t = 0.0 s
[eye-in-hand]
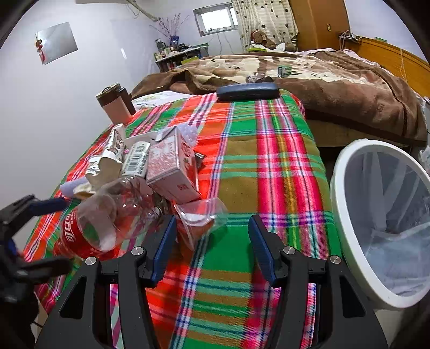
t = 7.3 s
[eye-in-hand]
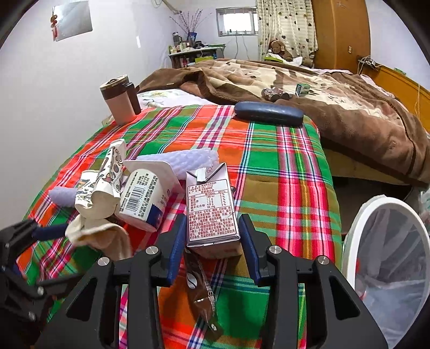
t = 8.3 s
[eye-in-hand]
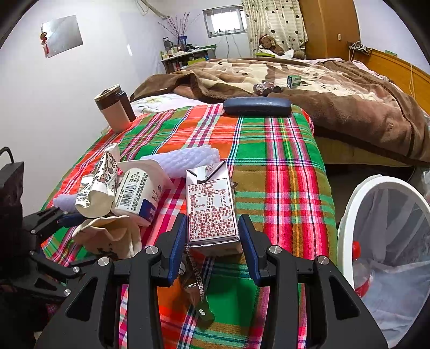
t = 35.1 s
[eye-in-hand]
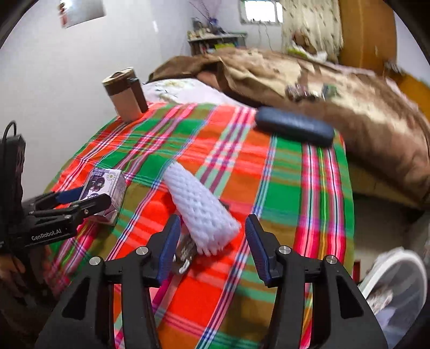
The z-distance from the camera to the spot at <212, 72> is 26.4 in.
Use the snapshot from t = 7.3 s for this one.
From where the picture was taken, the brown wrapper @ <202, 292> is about 4.1 in away.
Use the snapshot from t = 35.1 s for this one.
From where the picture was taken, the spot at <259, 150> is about 9.4 in away.
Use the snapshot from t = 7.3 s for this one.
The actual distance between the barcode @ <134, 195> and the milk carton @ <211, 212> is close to 3.0 in.
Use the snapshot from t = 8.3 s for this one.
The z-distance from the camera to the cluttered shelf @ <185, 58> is 76.5 in.
